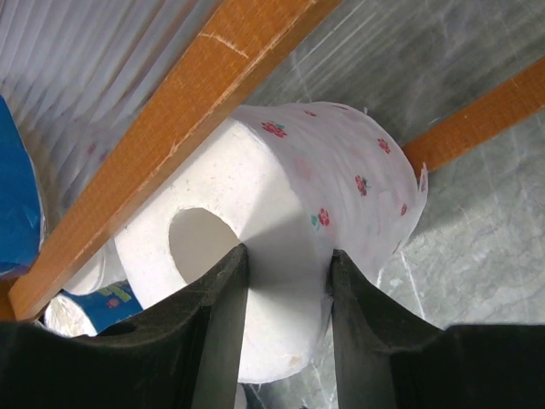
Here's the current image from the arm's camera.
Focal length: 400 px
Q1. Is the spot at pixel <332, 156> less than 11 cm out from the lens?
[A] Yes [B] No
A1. B

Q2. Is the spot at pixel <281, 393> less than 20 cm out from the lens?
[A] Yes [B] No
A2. B

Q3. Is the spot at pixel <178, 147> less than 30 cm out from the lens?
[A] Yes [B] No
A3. A

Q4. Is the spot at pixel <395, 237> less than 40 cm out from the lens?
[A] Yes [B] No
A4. A

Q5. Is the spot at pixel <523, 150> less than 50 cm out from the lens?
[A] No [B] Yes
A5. B

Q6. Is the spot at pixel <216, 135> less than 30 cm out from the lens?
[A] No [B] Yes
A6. B

